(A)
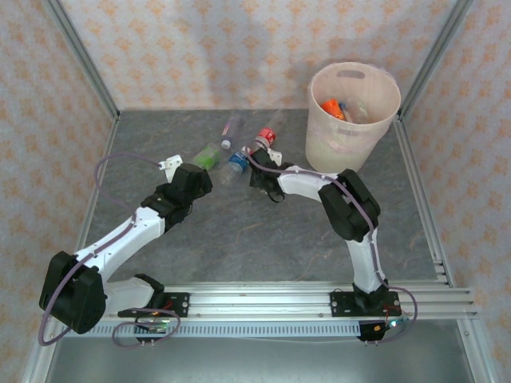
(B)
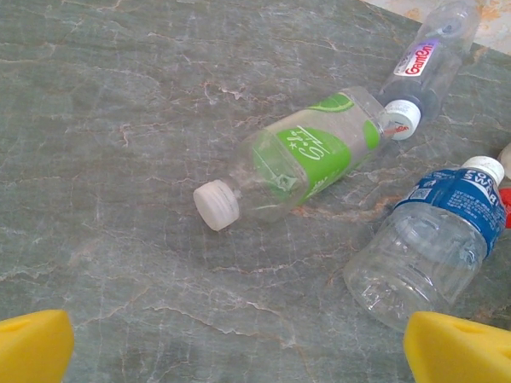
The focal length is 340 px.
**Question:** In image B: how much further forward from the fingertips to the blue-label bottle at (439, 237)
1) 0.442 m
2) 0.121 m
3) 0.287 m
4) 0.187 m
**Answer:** 2) 0.121 m

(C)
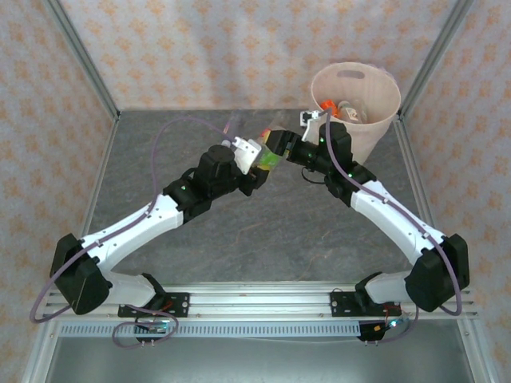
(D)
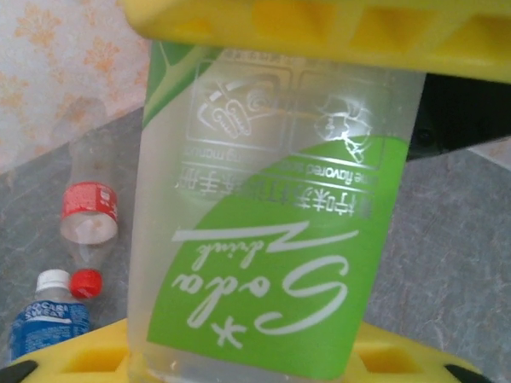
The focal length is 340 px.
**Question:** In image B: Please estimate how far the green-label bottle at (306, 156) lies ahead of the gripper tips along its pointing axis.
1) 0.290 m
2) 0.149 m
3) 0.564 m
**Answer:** 2) 0.149 m

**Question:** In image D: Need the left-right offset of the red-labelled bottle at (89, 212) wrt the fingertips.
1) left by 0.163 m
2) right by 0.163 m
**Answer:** 1) left by 0.163 m

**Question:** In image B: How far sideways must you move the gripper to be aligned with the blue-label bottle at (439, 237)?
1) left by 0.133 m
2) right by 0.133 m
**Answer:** 2) right by 0.133 m

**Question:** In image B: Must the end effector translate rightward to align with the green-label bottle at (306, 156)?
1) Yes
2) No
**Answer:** 1) Yes

